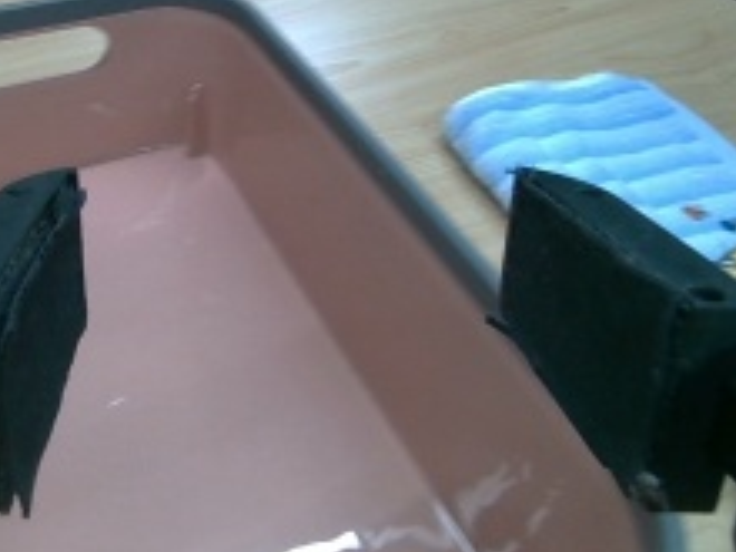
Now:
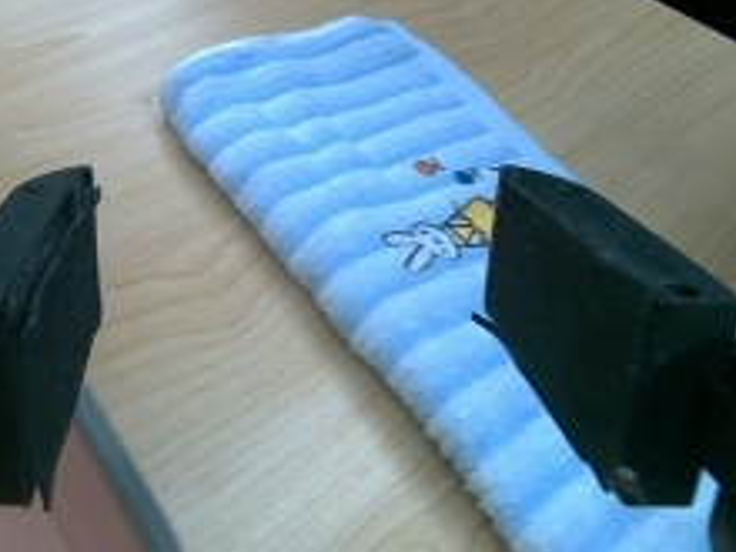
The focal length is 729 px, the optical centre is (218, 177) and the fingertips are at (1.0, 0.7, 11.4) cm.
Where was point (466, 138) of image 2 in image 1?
[728, 192]
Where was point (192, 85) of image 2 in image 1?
[481, 116]
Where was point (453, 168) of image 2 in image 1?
[718, 217]
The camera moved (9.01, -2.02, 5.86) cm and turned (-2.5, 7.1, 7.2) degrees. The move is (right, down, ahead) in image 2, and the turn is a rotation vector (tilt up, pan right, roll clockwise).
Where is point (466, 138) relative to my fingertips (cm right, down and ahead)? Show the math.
Match in image 1: (728, 192)
Lens distortion: small
With the camera's turn undone = (728, 192) rotated by (2.5, -7.1, -7.2) degrees = (601, 106)
Shift in x = 601 - 466 = 135 px
Pixels from centre = 601 - 218 = 383 px
Depth = (focal length * move right - pixels from centre * move ahead) / shift = (729 * 9.01 - 383 * 5.86) / 135 = (6568.29 - 2244.38) / 135 = 4323.91 / 135 = 32.0 cm
Right of the camera = (x - centre x) * depth / focal length = (466 - 218) * 32.0 / 729 = 10.9 cm
Down from the camera = (y - centre y) * depth / focal length = (138 - 177) * 32.0 / 729 = -1.7 cm
From the fingertips = (right, down, depth) - fingertips = (10.9, -1.7, 32.0) - (1.0, 0.7, 11.4) = (9.9, -2.4, 20.6) cm
Between the fingers? no
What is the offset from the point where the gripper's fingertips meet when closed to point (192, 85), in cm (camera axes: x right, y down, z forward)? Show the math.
Match in image 1: (481, 116)
Lens distortion: small
With the camera's turn undone = (481, 116) rotated by (2.5, -7.1, -7.2) degrees = (373, 61)
Shift in x = 373 - 192 = 181 px
Pixels from centre = 373 - 218 = 155 px
Depth = (focal length * move right - pixels from centre * move ahead) / shift = (729 * 9.01 - 155 * 5.86) / 181 = (6568.29 - 908.3) / 181 = 5659.99 / 181 = 31.3 cm
Right of the camera = (x - centre x) * depth / focal length = (192 - 218) * 31.3 / 729 = -1.1 cm
Down from the camera = (y - centre y) * depth / focal length = (85 - 177) * 31.3 / 729 = -4.0 cm
From the fingertips = (right, down, depth) - fingertips = (-1.1, -4.0, 31.3) - (1.0, 0.7, 11.4) = (-2.1, -4.7, 19.9) cm
Between the fingers? no
